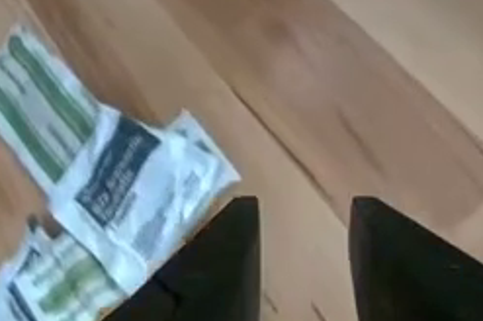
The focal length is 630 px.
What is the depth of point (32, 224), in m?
0.24
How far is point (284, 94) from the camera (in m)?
0.20
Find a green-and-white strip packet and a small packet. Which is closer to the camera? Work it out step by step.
Green-and-white strip packet: pixel (34, 100), depth ≈ 25.3 cm
Small packet: pixel (130, 196), depth ≈ 21.5 cm
Comparison: 21.5 < 25.3
Answer: small packet
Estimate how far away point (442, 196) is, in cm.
17.2
